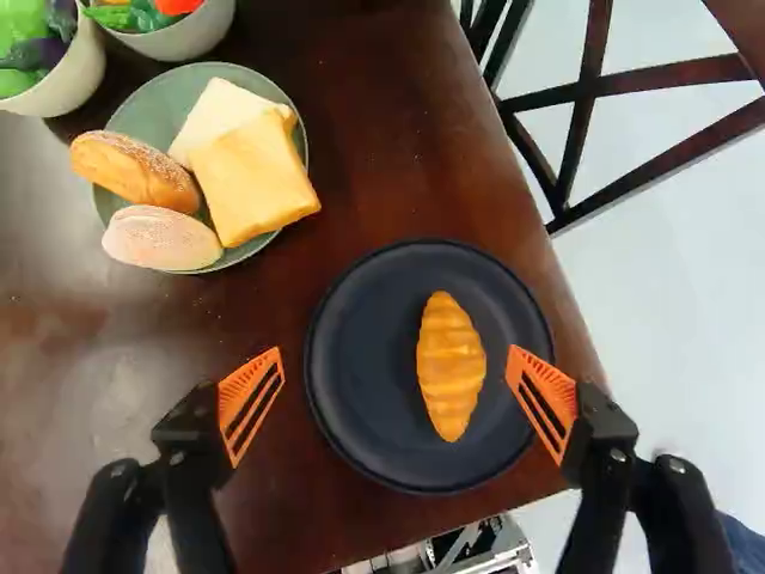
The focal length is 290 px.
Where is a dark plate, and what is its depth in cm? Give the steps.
Pixel: (359, 396)
Endpoints: (392, 487), (459, 243)
Apparent span = sqrt((459 - 392)^2 + (487 - 243)^2) = 253 px
Actual span: about 26.0 cm
Distance from the camera = focal length * actual span / apparent span = 290 * 26.0 / 253 = 29.8 cm
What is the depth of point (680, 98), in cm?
108.6
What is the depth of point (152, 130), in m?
0.340
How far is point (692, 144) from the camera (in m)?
0.334
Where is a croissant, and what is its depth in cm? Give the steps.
Pixel: (451, 367)
Endpoints: (451, 295), (451, 441)
Apparent span = 441 - 295 = 146 px
Actual span: about 14.2 cm
Distance from the camera = focal length * actual span / apparent span = 290 * 14.2 / 146 = 28.2 cm
